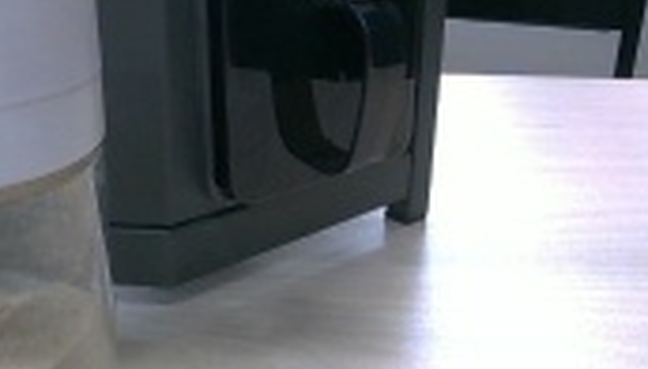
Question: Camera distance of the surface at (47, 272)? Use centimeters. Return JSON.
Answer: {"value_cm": 14.9}

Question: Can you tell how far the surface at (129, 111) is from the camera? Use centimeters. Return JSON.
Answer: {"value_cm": 22.1}

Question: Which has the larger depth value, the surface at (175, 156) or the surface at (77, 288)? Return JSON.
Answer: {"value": "surface at (175, 156)"}

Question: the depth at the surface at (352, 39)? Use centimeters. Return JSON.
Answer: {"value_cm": 22.3}

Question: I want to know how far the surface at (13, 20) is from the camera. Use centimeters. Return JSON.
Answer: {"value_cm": 12.9}

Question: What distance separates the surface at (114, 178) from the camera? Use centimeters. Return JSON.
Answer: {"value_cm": 22.9}

